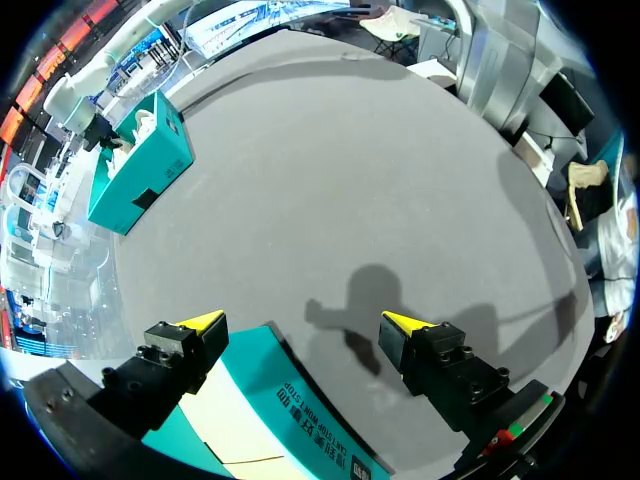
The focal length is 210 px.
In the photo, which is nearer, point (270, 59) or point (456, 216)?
point (456, 216)

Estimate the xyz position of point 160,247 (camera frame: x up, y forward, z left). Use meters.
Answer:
(-0.017, 0.370, 0.329)

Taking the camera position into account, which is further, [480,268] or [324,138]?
[324,138]

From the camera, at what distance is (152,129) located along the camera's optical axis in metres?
0.291

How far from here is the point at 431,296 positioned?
0.842 ft

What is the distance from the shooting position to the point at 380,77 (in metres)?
0.397

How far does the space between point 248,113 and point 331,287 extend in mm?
439

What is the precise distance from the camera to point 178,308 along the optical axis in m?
0.323

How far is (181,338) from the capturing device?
0.208 ft

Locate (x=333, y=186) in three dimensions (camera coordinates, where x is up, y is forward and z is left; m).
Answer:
(0.085, 0.331, -0.032)

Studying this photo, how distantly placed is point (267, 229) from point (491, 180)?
1.375 ft

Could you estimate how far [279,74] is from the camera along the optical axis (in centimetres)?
47.0

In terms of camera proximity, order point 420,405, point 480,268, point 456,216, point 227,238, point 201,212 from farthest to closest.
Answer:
point 201,212, point 227,238, point 456,216, point 480,268, point 420,405

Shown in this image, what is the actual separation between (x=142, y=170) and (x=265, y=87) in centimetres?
37.9

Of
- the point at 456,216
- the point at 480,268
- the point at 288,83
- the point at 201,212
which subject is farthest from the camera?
the point at 288,83

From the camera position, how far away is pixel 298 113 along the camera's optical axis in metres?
0.397

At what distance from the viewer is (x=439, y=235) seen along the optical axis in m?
0.278

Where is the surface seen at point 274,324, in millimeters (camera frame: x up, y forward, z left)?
(-123, 287, 56)

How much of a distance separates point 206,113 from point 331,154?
0.426 meters

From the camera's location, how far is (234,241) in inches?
13.25

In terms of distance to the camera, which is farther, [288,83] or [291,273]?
[288,83]

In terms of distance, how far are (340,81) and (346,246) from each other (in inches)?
16.31

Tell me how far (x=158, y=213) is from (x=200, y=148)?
0.187 meters
